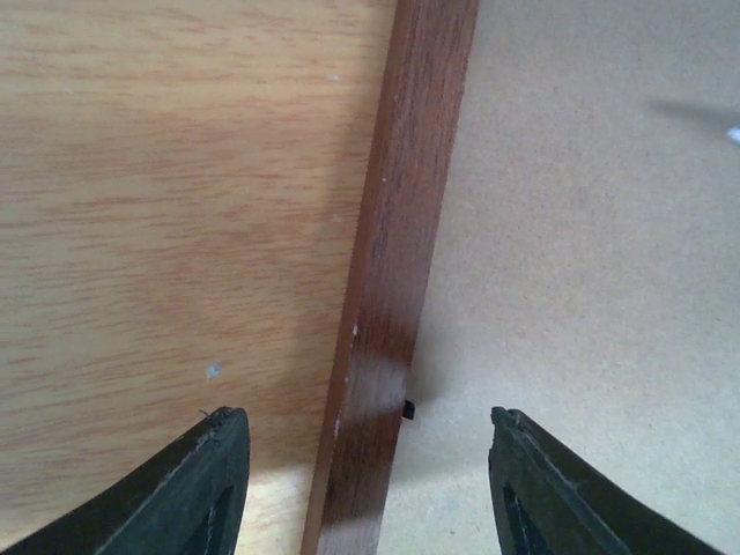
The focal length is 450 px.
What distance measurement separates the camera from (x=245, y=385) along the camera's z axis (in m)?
0.11

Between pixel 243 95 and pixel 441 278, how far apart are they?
63mm

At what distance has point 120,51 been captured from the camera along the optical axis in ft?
0.31

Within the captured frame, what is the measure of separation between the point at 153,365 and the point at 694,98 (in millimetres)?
157

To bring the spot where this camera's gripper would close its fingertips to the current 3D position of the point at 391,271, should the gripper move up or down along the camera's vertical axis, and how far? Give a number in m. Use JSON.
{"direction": "up", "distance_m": 0.034}

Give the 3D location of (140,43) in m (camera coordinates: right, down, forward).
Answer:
(-0.048, -0.049, 0.095)

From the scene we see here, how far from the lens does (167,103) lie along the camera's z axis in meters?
0.10

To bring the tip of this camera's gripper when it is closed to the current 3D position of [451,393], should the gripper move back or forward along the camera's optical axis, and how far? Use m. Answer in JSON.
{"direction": "forward", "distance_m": 0.021}

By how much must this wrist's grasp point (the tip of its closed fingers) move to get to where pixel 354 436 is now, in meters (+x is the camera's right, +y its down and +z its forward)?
(-0.003, 0.003, 0.008)

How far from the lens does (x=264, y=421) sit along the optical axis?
11.1 cm

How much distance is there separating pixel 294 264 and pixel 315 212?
1.3 cm

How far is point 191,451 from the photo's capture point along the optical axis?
0.07 metres

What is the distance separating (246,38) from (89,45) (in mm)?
32

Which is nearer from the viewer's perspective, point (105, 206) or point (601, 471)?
point (105, 206)

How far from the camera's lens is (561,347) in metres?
0.12

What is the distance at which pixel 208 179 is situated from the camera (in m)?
0.10

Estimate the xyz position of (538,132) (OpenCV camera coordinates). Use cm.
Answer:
(4.3, -3.6, 11.4)

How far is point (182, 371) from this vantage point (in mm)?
105

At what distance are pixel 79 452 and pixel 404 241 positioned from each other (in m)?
0.09

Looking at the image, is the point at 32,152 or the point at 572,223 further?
the point at 572,223

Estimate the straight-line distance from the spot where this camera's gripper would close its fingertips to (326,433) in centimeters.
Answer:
1.8

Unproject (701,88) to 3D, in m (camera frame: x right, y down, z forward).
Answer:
(0.093, -0.051, 0.124)

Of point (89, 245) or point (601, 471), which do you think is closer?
point (89, 245)

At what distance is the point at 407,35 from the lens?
9.7cm

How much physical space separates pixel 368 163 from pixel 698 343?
0.369ft
